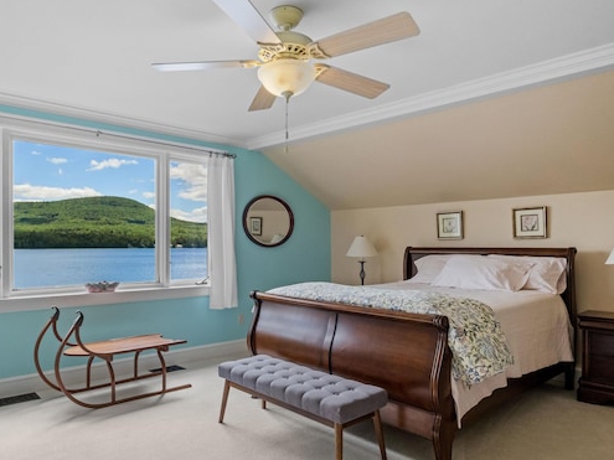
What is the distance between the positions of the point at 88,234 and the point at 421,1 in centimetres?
343

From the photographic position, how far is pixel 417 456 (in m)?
2.65

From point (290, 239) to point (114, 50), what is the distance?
3.33 meters

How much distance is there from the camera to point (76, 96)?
144 inches

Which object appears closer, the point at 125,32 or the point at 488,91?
the point at 125,32

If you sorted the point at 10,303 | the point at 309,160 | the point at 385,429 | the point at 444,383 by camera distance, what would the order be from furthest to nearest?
the point at 309,160
the point at 10,303
the point at 385,429
the point at 444,383

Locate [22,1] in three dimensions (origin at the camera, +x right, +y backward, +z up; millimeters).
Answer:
(-1401, -2260, 1124)

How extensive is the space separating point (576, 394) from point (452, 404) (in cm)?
190

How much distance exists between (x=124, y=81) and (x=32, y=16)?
3.16 feet

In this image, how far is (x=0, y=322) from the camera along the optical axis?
11.7ft

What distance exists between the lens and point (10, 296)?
3.67 metres

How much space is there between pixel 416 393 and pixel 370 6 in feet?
6.74

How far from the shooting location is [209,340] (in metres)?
4.90

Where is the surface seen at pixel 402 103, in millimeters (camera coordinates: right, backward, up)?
(794, -3978, 1057)

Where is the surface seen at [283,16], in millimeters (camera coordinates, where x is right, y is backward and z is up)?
(-124, -2423, 1096)

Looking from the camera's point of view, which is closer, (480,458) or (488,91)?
(480,458)

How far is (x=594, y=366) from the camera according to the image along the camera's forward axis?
3.59 m

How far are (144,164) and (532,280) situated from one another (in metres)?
3.79

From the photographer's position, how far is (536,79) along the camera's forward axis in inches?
129

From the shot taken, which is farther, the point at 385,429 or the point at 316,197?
the point at 316,197

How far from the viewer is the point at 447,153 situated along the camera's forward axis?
4.48 meters

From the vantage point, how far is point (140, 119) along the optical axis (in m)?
4.32

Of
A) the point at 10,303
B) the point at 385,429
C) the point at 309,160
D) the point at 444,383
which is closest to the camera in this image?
the point at 444,383
